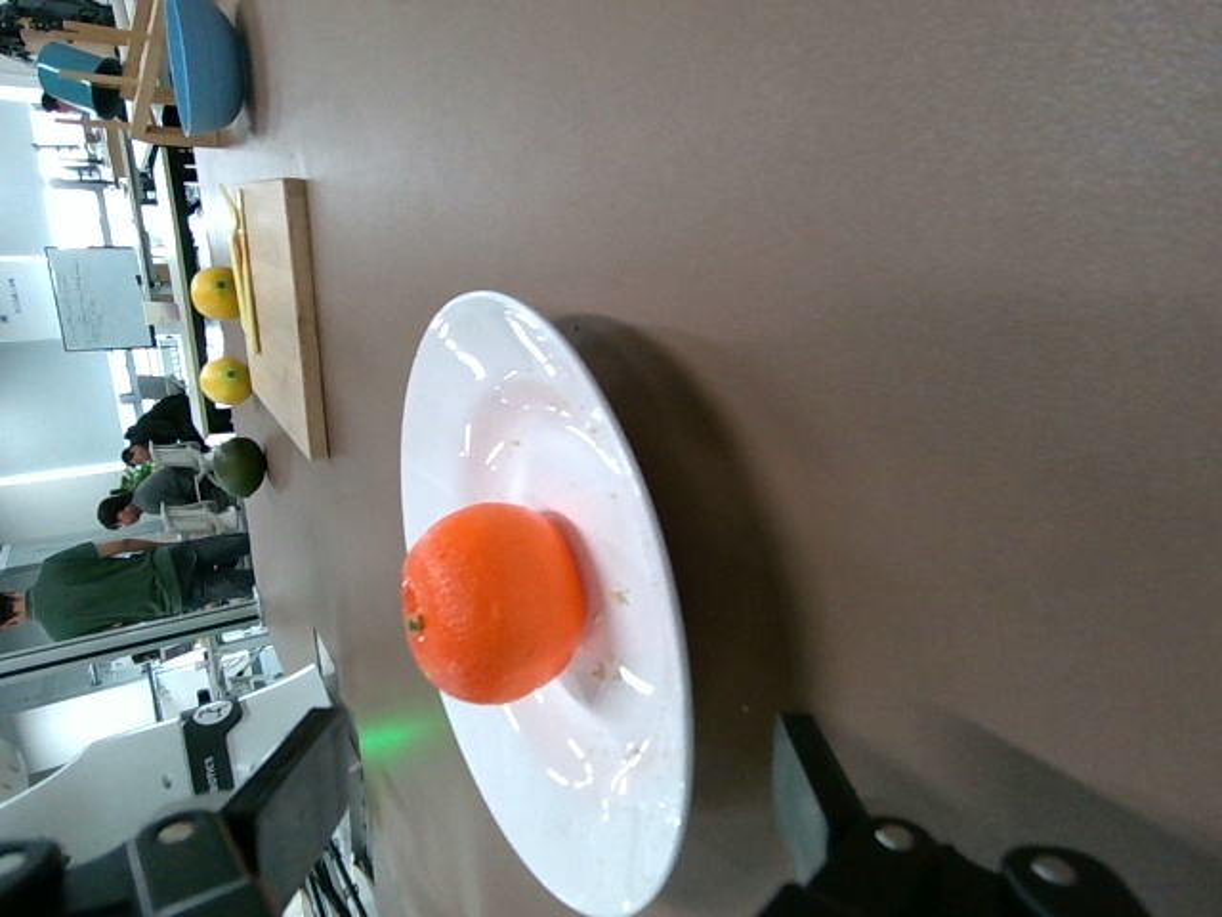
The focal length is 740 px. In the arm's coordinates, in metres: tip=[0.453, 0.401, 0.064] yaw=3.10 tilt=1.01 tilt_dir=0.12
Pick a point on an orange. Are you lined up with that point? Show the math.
Orange: at (493, 602)
Spot straight below the gripper: (686, 684)
Gap right in the image ≈ -0.092 m
Gap up in the image ≈ -0.010 m (measured parallel to the ground, though from here the point appears above the landing spot)
Image right, in the arm's axes = (cos(yaw), sin(yaw)) = (cos(3.10), sin(3.10)) = (-0.999, 0.042)
Image up, in the arm's axes = (-sin(yaw), cos(yaw)) = (-0.042, -0.999)
Move = gap right × image right + gap up × image up = -0.092 × (-0.999, 0.042) + (-0.010) × (-0.042, -0.999) = (0.092, 0.006) m
Goal = tip + move = (0.453, 0.401) + (0.092, 0.006) = (0.545, 0.407) m
Distance to move = √(0.092² + 0.006²) = 0.092 m
Lined up (within 0.02 m)? 0.092 ≥ 0.02, so no
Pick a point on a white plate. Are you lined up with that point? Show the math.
White plate: at (579, 765)
Spot straight below the gripper: (686, 684)
Gap right in the image ≈ -0.091 m
Gap up in the image ≈ -0.086 m
Image right, in the arm's axes = (cos(yaw), sin(yaw)) = (cos(3.10), sin(3.10)) = (-0.999, 0.042)
Image up, in the arm's axes = (-sin(yaw), cos(yaw)) = (-0.042, -0.999)
Move = gap right × image right + gap up × image up = -0.091 × (-0.999, 0.042) + (-0.086) × (-0.042, -0.999) = (0.095, 0.082) m
Goal = tip + move = (0.453, 0.401) + (0.095, 0.082) = (0.548, 0.483) m
Distance to move = √(0.095² + 0.082²) = 0.125 m
Lined up (within 0.02 m)? 0.125 ≥ 0.02, so no
